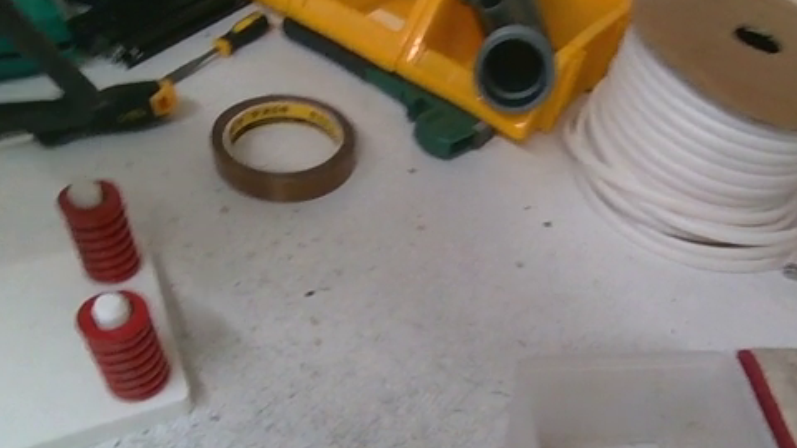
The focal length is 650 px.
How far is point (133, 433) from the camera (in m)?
0.313
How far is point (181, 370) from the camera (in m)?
0.330
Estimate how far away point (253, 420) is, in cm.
32.6
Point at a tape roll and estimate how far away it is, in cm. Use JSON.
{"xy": [283, 188], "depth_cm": 42.4}
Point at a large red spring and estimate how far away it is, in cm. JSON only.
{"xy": [90, 204], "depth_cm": 32.6}
